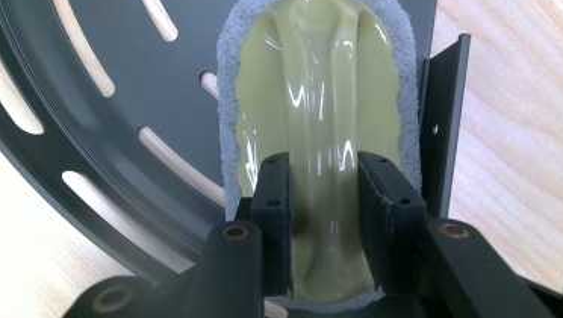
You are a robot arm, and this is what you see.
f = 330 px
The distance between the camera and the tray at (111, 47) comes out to 15.9 centimetres.
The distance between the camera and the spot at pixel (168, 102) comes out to 15.9 centimetres.
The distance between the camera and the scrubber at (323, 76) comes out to 9.5 centimetres.
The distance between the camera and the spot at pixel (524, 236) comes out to 15.0 centimetres.
